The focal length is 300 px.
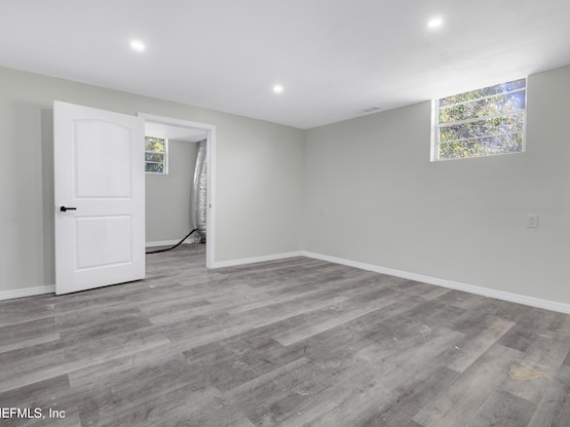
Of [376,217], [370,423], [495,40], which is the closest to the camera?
[370,423]

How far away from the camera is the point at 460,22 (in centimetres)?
231

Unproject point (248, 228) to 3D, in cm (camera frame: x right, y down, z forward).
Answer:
(-65, 26, 522)

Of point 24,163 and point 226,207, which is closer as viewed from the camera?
point 24,163

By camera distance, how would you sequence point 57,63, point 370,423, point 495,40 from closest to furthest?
point 370,423, point 495,40, point 57,63

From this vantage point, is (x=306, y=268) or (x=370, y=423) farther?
(x=306, y=268)

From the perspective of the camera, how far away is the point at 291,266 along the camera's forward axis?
16.4 ft

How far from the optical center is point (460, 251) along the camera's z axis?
3.82 metres

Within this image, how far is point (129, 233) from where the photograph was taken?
3852 millimetres

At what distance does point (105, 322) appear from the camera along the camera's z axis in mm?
2623

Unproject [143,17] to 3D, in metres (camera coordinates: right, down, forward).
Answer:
(-1.08, -1.48, 2.27)

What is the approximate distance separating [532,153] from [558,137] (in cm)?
25

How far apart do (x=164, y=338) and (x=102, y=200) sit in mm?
2104

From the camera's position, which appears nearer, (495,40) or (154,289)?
(495,40)

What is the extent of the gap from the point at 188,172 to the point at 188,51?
497cm

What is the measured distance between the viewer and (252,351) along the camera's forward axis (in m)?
2.17

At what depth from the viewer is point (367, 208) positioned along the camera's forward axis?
16.0 feet

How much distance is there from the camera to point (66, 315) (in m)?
2.77

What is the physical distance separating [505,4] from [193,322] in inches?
133

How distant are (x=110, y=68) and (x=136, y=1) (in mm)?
1344

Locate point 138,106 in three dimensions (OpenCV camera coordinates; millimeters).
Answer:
(-1959, -1429, 3990)

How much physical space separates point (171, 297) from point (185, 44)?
101 inches

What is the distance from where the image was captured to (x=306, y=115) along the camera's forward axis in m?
4.95
